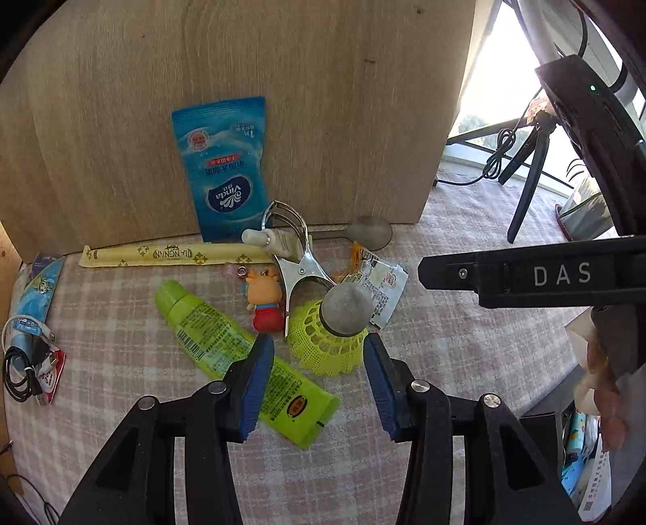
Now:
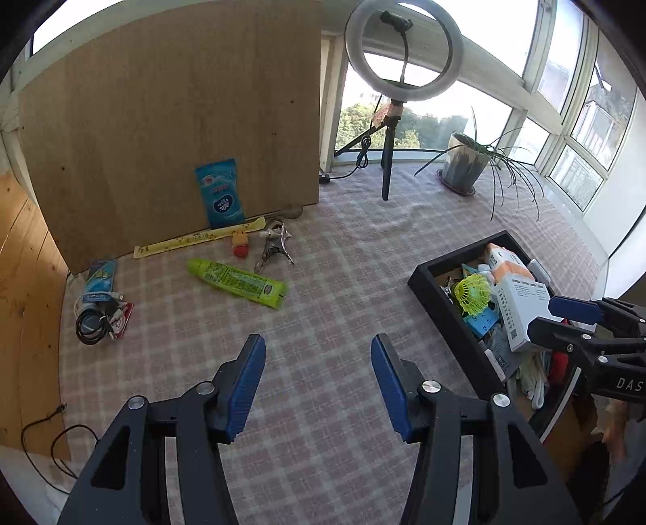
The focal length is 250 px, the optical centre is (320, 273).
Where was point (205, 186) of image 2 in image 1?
[190, 152]
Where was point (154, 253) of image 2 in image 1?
[106, 265]
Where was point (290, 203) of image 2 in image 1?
[371, 213]
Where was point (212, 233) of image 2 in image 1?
[200, 250]
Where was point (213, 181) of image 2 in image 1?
[209, 143]
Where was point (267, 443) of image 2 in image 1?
out of view
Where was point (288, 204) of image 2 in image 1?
[367, 216]
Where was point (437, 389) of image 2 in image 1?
on the gripper
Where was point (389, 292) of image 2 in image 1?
hidden
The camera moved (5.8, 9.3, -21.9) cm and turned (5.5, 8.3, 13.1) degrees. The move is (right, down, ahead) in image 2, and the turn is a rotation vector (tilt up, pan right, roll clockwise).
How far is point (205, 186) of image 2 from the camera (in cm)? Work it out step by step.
Same point in image 1: (190, 152)
Lens distortion: too large to triangulate
Depth ≈ 35.2 cm
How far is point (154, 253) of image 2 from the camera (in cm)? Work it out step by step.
Same point in image 1: (106, 265)
Lens distortion: too large to triangulate
Depth ≈ 36.0 cm
